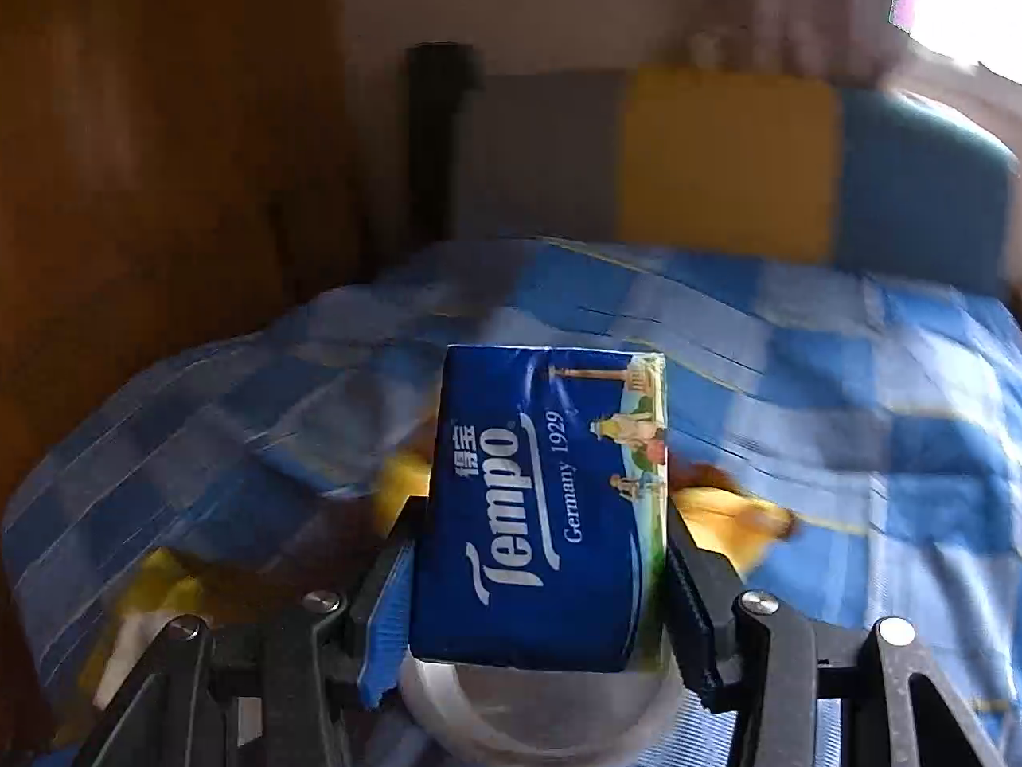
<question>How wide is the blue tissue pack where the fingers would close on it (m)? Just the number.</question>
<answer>0.05</answer>
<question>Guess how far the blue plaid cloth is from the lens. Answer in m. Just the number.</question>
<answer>0.38</answer>
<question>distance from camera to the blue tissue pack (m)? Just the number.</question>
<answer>0.10</answer>
